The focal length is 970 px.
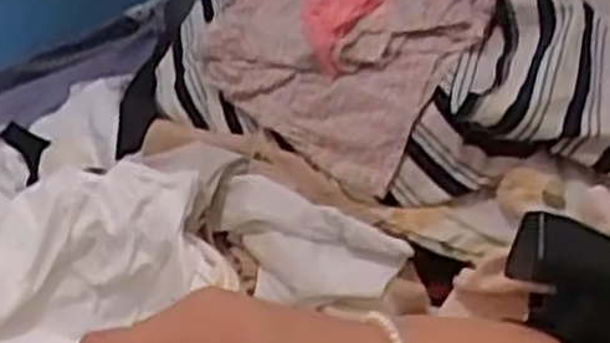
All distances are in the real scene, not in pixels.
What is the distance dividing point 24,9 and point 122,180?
1.815 feet

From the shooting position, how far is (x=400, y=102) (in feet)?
2.877

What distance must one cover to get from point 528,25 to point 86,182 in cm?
42.9

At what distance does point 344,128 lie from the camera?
0.894m

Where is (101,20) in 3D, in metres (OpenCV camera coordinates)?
(-0.283, -0.210, 1.333)

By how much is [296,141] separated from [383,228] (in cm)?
12.2

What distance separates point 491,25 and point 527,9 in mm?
41

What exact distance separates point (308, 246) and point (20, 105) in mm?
504

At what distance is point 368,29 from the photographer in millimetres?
919

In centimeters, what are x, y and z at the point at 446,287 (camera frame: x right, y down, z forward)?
(12.5, 10.3, 86.5)

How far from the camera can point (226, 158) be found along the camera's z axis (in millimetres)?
873

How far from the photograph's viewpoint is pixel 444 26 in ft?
2.928

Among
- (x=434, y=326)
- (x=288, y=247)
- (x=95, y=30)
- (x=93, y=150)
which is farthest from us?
(x=95, y=30)

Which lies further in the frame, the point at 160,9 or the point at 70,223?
the point at 160,9

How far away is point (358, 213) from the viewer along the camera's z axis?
2.854 ft

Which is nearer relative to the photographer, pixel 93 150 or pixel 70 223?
pixel 70 223

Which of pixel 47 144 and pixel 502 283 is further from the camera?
pixel 47 144

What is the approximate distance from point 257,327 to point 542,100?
1.704 ft

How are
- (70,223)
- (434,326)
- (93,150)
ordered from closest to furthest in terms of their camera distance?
1. (434,326)
2. (70,223)
3. (93,150)

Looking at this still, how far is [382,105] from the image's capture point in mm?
880

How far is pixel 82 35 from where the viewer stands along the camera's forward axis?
4.284 feet

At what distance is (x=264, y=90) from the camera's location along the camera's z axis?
3.108 feet

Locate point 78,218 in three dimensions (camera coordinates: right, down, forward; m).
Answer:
(-0.177, 0.036, 0.752)
